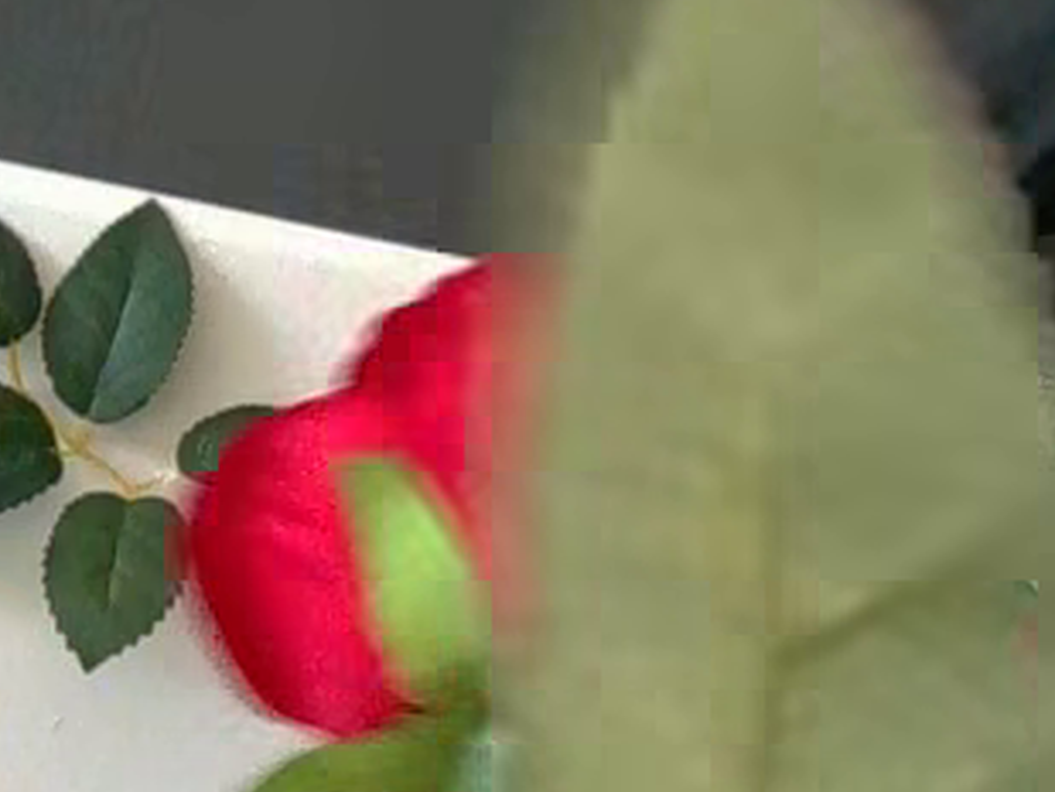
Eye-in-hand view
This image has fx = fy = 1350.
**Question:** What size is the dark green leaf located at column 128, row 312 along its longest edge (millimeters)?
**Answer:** 47

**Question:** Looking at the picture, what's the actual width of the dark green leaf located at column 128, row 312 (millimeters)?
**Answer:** 32

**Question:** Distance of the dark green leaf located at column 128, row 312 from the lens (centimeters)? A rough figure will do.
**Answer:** 31

